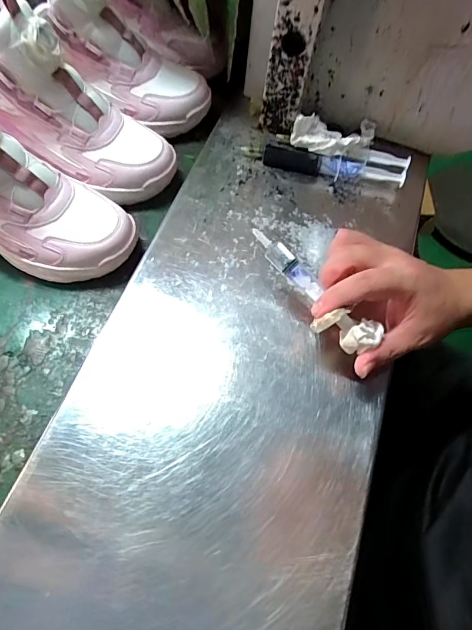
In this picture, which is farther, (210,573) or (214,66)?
(214,66)

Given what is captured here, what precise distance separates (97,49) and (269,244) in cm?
28.6

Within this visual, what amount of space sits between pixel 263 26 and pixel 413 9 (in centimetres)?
13.2

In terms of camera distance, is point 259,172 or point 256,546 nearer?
point 256,546

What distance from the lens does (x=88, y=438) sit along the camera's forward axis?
298 mm

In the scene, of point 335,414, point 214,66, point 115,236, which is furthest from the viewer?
point 214,66

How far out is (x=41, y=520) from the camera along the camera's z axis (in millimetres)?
272

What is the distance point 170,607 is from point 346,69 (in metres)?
0.480

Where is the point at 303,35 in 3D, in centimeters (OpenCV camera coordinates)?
(5.9, -24.3, 35.5)

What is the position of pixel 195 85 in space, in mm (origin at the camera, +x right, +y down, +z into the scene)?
(-46, -256, 455)

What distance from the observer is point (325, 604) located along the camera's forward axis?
263mm

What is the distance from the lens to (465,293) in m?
0.324

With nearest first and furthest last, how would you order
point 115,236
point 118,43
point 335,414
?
point 335,414 < point 115,236 < point 118,43

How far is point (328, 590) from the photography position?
267mm

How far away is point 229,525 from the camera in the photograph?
0.920 feet

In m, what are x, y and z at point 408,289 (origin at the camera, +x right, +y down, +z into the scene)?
(0.125, -0.019, 0.297)

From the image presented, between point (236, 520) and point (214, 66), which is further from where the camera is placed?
point (214, 66)

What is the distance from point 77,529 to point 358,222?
1.166 feet

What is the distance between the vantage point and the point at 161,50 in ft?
1.609

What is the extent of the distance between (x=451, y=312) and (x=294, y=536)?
201mm

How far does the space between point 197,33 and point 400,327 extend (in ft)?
1.340

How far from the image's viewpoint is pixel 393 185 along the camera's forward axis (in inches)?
17.11

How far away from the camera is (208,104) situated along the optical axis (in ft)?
1.489
